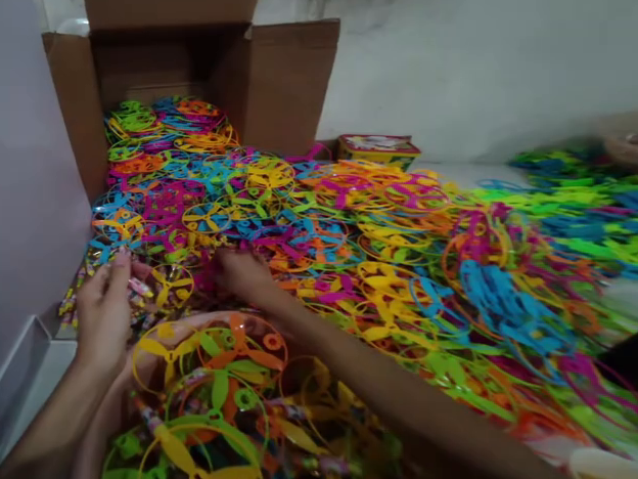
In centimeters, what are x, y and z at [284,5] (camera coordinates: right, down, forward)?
(-5.1, -85.3, 83.7)

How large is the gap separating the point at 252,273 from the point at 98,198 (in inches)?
17.30

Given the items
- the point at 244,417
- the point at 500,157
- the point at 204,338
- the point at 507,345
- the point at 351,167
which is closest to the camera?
the point at 244,417

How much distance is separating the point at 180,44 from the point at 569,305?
106.1 cm

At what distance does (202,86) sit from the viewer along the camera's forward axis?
2.858ft

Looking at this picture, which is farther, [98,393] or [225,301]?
[225,301]

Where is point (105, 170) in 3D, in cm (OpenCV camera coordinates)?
(-46.0, -19.9, 63.0)

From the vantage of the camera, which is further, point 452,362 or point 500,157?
point 500,157

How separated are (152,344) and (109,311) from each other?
118 millimetres

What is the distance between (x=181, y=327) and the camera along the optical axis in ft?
1.314

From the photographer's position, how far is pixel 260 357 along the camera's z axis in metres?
0.401

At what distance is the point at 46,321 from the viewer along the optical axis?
0.392 metres

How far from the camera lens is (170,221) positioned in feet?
2.034

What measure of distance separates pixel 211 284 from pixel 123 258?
268 mm

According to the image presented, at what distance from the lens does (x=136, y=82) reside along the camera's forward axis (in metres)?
0.794

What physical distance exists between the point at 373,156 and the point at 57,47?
966mm

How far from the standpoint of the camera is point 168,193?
2.092ft

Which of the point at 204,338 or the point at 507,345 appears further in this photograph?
the point at 507,345

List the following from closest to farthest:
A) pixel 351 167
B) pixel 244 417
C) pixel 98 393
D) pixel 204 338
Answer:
pixel 98 393 < pixel 244 417 < pixel 204 338 < pixel 351 167

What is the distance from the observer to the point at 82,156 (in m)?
0.505

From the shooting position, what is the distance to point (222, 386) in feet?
1.157

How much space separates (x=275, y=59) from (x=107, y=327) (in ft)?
2.282

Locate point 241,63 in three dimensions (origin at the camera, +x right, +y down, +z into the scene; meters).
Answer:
(-0.138, -0.521, 0.674)
